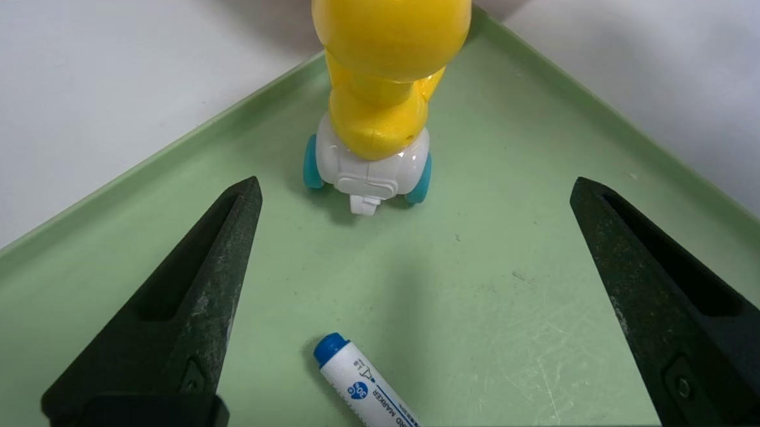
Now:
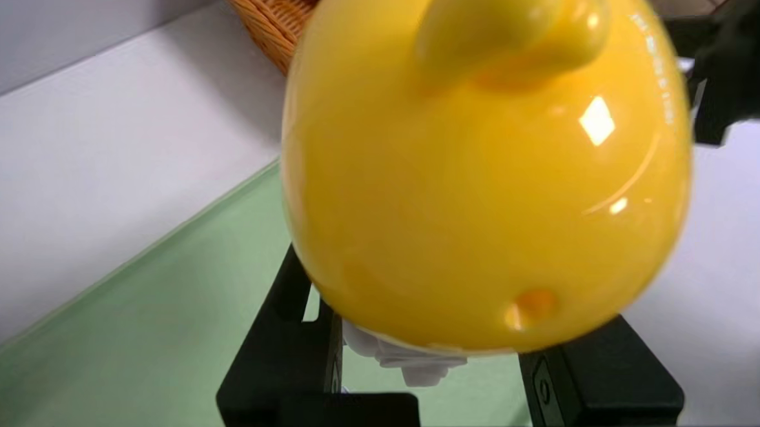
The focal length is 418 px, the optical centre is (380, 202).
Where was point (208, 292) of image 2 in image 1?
hidden
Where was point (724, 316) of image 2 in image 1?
out of view
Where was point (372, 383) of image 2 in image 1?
[453, 408]
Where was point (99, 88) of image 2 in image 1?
[51, 0]
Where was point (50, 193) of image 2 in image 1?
out of view
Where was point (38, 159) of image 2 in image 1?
out of view
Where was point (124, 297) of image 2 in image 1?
[58, 272]
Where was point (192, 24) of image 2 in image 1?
out of view
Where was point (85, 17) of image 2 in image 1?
out of view
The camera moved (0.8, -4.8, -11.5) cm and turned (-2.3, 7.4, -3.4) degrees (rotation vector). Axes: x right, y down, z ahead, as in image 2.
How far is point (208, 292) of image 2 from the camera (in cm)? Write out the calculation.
In image 1: hidden, so can't triangulate
Depth by eye ≈ 28.4 cm
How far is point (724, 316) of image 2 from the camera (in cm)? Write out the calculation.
In image 1: out of view, so can't triangulate
Depth by eye ≈ 37.2 cm
